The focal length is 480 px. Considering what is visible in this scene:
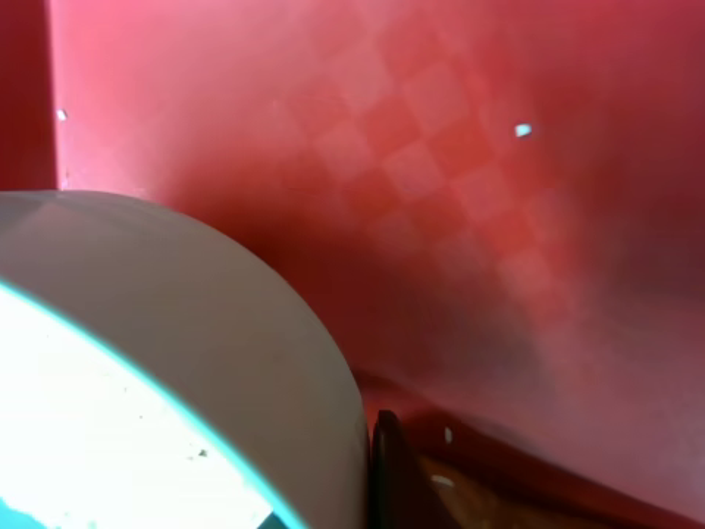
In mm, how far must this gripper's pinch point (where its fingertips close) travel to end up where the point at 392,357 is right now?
48

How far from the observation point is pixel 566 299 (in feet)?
0.41

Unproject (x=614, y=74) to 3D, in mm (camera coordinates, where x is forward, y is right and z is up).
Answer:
(102, 57, 42)

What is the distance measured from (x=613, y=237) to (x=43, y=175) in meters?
0.15

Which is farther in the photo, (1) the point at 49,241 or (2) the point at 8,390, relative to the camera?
(2) the point at 8,390

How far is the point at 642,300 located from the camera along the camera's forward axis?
0.12m

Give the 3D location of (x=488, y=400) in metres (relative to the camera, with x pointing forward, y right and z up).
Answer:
(0.143, 0.041, -0.041)

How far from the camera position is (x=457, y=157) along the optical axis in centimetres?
11.4

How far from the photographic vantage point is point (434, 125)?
0.368ft

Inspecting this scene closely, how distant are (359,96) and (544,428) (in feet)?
0.37

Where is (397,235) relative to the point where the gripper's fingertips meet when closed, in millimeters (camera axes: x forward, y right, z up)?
(30, 10, 42)

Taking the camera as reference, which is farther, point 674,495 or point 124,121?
point 674,495

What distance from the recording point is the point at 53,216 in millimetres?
69

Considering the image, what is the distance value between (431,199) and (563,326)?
0.05 metres

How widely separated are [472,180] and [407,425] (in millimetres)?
82

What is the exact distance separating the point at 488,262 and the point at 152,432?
0.09 meters

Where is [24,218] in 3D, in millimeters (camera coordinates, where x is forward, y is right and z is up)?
(67, -45, 6)

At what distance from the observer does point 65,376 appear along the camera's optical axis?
8.9 centimetres

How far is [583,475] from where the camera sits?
0.491 ft

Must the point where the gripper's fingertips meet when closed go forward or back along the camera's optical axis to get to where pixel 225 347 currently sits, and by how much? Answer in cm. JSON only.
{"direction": "back", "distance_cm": 3.2}

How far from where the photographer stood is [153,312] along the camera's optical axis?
60 mm

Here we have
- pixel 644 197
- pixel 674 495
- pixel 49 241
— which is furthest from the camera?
pixel 674 495

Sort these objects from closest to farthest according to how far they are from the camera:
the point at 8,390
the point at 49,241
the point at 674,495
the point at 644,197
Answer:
the point at 49,241 < the point at 8,390 < the point at 644,197 < the point at 674,495

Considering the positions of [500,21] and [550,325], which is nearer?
[500,21]

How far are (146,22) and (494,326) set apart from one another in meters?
0.12

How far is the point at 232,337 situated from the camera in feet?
0.22

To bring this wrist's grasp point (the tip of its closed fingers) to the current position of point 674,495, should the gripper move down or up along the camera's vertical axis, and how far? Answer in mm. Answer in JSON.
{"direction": "down", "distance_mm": 40}
